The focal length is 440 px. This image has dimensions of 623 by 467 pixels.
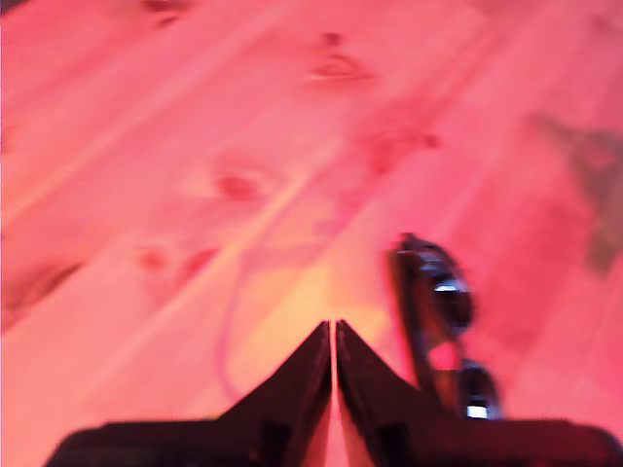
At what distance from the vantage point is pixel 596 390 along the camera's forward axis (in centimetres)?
27.6

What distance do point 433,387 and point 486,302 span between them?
0.222 feet

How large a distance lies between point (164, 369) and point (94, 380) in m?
0.032

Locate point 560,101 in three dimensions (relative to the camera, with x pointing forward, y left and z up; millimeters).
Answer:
(369, -201, 114)

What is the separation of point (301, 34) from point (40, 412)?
290mm

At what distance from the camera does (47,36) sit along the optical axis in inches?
11.08

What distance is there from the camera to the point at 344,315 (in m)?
0.257

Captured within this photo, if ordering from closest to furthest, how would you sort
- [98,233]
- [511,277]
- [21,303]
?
[21,303] < [98,233] < [511,277]

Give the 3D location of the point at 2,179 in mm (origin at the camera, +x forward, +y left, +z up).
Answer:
(242, 173, 33)

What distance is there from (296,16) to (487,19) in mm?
172

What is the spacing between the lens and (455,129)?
0.331 metres

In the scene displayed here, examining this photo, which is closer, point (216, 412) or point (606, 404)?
point (216, 412)

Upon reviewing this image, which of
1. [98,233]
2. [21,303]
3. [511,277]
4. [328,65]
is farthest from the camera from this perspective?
[328,65]

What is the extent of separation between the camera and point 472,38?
1.224 feet

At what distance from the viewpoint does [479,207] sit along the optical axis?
0.309 m

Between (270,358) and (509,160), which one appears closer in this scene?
(270,358)

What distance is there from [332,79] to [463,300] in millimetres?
181

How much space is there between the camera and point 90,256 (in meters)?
0.238

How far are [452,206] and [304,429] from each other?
0.810 ft

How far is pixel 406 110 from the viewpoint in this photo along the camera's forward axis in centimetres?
32.7

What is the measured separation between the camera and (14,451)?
199mm

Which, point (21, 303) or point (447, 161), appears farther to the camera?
point (447, 161)

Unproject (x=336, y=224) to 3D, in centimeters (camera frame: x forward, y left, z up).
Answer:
(27.9, -1.1, 0.9)
